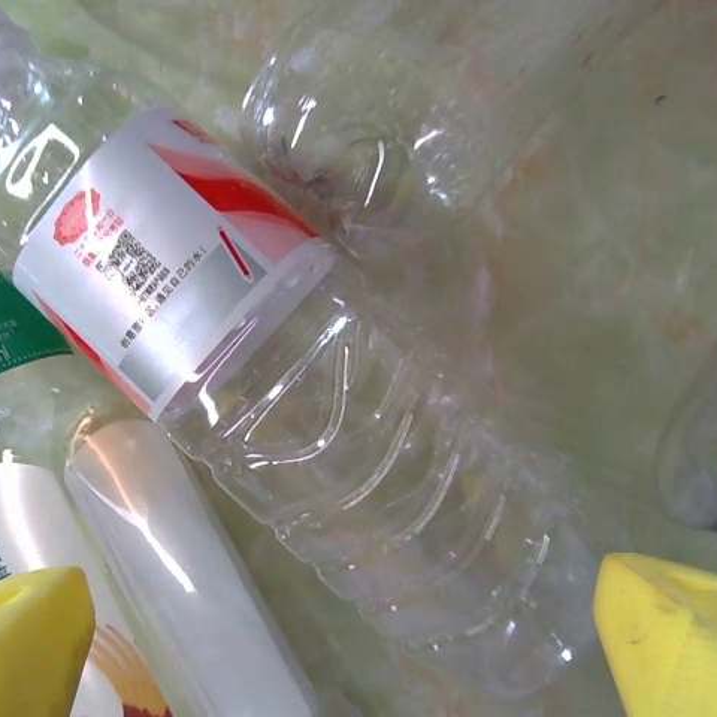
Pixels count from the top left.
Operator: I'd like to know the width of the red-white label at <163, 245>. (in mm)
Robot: It's about 55 millimeters across.
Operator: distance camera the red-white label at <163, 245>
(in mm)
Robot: 123 millimeters or so.
